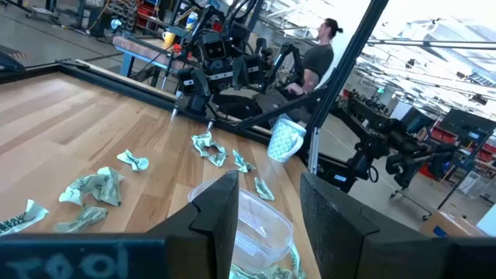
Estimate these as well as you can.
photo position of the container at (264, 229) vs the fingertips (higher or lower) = lower
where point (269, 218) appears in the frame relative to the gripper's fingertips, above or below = below
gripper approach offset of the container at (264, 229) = 0.201m
